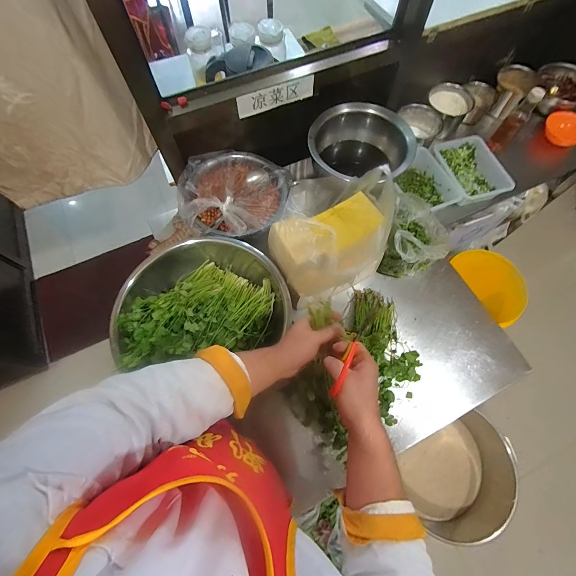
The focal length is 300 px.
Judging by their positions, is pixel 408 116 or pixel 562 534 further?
pixel 562 534

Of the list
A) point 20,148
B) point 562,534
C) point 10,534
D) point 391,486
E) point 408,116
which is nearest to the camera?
point 10,534

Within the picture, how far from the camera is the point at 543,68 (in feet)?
3.452

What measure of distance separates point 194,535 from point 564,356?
2.417 m

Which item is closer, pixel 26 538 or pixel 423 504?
pixel 26 538

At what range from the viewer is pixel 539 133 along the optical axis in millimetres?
1056

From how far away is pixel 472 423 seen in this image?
1105 millimetres

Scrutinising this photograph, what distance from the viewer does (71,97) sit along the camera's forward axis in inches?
22.09

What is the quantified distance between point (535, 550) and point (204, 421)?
1.711m

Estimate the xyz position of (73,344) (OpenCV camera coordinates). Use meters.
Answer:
(-1.299, 0.342, 1.797)

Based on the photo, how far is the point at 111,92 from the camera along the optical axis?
0.617 meters

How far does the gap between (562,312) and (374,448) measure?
226.5 cm

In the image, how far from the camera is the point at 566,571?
1.213 m

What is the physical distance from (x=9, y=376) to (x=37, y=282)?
506 mm

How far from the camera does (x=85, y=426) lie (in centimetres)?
29.3

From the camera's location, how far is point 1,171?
0.657m

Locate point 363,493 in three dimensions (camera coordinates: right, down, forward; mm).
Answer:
(105, 283, 411)

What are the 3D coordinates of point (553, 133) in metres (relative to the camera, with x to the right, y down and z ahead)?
(0.904, -0.525, 1.013)

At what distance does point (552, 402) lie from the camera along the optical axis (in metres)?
1.736

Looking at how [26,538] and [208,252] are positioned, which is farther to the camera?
[208,252]

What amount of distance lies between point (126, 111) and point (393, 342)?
82.7 cm

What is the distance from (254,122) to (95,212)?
4.206ft

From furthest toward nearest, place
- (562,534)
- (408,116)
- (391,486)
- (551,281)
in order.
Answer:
1. (551,281)
2. (562,534)
3. (408,116)
4. (391,486)
